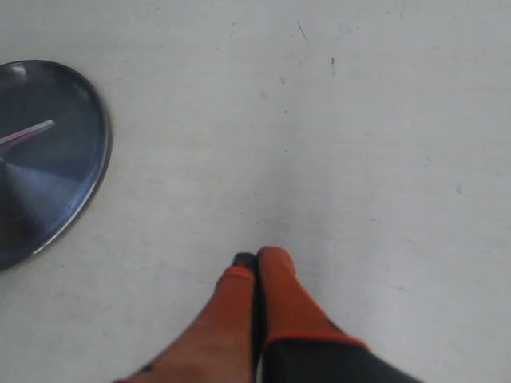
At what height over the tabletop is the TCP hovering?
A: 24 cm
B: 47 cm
A

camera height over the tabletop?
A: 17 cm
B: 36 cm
B

